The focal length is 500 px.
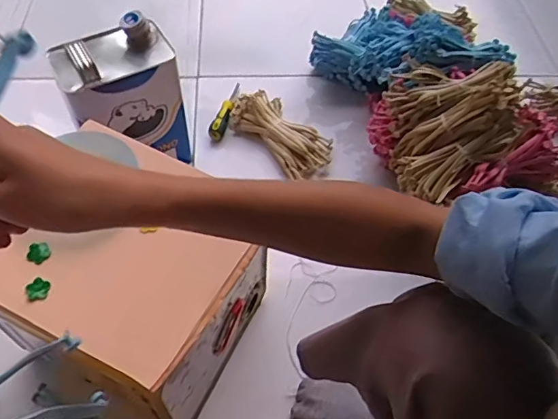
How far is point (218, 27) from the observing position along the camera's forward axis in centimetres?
142.9

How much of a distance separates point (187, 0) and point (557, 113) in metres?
0.87

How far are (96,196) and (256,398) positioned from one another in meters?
0.50

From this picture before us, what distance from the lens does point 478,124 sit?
75.0cm

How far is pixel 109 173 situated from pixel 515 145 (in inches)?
26.52

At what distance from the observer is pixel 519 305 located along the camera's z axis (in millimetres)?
299

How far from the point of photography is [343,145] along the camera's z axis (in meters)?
1.08

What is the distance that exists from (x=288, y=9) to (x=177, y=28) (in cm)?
29.6

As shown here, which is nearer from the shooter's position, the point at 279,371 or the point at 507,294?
the point at 507,294

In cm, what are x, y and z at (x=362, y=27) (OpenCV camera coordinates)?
(16.9, -36.8, 101.9)

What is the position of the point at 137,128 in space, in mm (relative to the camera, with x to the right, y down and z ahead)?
(-214, -123, 762)

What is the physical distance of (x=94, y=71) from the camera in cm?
68.7

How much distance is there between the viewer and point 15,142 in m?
0.27

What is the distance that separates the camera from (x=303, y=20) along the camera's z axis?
1361mm

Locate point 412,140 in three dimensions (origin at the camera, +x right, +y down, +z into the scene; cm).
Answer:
(21.3, -11.0, 80.2)

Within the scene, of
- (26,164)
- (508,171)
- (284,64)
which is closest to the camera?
(26,164)

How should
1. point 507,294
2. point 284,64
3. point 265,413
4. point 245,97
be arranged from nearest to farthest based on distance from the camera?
1. point 507,294
2. point 265,413
3. point 245,97
4. point 284,64

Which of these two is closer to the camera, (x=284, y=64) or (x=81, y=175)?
(x=81, y=175)

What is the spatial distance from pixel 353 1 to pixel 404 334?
1.11 metres

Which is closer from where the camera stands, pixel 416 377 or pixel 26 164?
pixel 26 164

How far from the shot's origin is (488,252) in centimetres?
29.8

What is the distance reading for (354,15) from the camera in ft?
4.31

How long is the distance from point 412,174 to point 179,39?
2.672 ft
